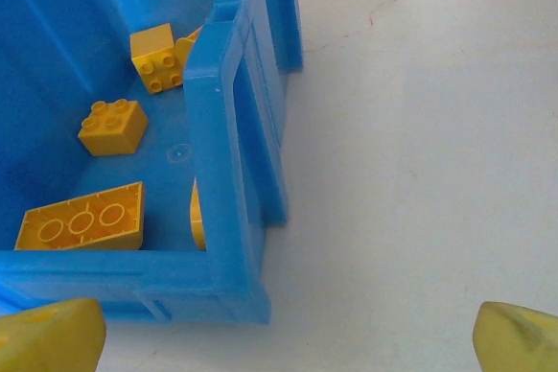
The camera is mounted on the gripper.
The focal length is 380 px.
(1) How much more forward travel do the fingers need to be level with the square yellow brick at (157, 64)?
Solution: 212 millimeters.
(2) Lining up with the square yellow brick at (157, 64) — what's the left/right and up/down move for the gripper?
Solution: Left 96 millimeters; up 27 millimeters.
